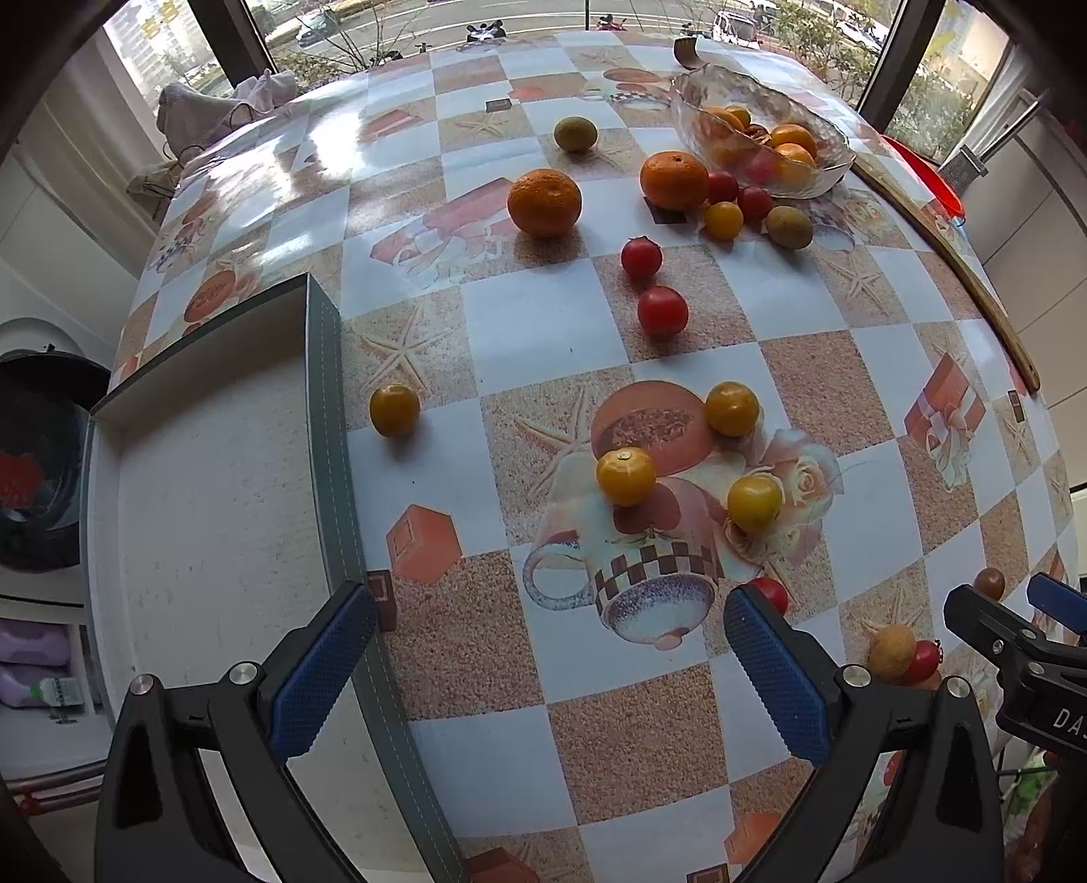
### Counting pixel columns from the left edge, does the kiwi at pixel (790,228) sit in a higher-numbered column than the yellow tomato at pixel (624,473)?
Yes.

### Suppose the kiwi is pushed on its left side, camera view. Does it slide toward the yellow tomato at pixel (624,473)?
No.

